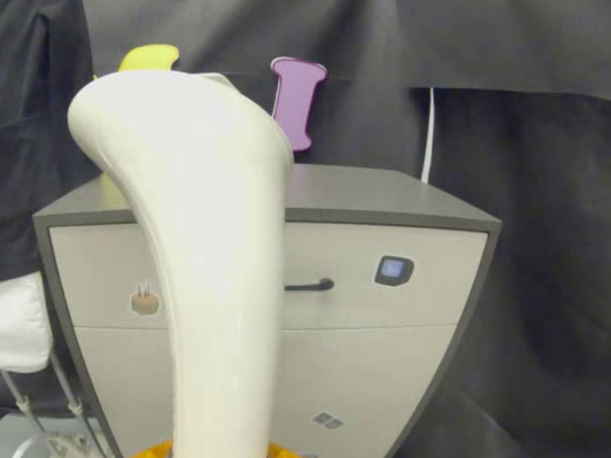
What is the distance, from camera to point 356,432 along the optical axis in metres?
0.513

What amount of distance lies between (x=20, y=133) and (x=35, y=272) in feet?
0.734

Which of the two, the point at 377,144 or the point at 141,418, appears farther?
the point at 377,144

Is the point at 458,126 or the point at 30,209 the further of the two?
the point at 458,126

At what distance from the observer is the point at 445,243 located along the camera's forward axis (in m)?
0.414

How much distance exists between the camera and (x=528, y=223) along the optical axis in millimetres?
667

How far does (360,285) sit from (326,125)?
2.108 ft

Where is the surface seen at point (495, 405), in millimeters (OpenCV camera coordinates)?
(482, 431, 694)

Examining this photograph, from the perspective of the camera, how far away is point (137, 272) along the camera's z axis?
35.3 cm

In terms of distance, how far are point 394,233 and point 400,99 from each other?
69.3 cm

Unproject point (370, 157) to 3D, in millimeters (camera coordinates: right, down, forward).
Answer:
(180, -223, 975)

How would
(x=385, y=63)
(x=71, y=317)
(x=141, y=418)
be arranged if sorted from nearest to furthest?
1. (x=71, y=317)
2. (x=141, y=418)
3. (x=385, y=63)

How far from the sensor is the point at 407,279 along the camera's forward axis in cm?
42.6

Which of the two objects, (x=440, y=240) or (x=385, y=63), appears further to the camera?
(x=385, y=63)

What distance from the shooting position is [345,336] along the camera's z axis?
43.9cm

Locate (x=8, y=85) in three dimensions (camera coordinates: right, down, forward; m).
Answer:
(-0.362, -0.252, 0.336)

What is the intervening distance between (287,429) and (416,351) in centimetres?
24.1

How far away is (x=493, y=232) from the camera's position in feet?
1.317

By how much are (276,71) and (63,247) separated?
746mm

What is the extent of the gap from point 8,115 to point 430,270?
0.579 metres

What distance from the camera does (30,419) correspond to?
2.305 ft

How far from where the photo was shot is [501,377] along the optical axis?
70.1 centimetres

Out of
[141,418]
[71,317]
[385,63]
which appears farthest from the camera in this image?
[385,63]
